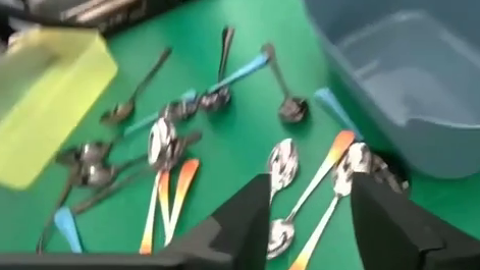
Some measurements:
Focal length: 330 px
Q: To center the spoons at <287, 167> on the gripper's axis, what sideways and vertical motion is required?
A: 0.2cm to the right, 10.5cm down
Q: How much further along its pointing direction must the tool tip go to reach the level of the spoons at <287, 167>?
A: around 22.5cm
